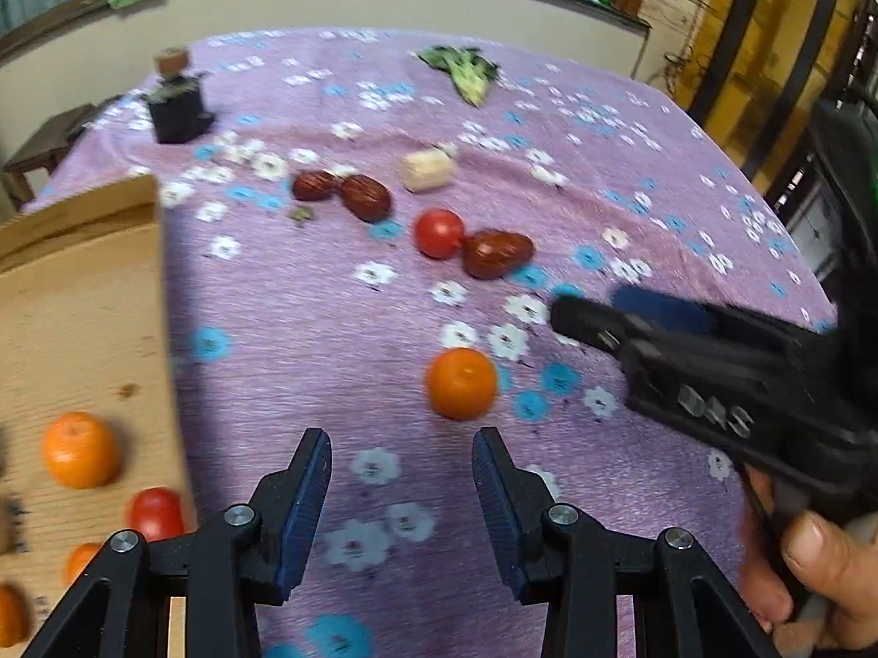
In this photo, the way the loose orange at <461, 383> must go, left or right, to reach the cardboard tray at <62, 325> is left.
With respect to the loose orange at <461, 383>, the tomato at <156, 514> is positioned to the left in the frame.
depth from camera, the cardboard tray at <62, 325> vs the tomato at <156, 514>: farther
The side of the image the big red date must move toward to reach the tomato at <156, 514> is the left.
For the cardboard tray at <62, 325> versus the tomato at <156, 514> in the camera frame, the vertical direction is up.
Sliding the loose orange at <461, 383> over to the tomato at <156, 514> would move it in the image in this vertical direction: down.
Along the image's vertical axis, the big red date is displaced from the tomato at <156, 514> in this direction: up.
